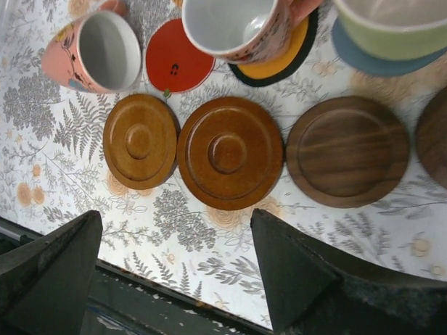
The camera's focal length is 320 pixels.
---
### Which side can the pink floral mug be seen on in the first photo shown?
left

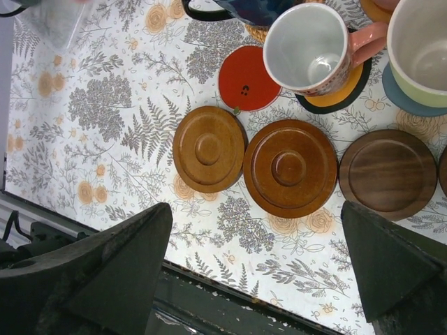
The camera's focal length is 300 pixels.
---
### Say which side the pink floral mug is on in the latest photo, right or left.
right

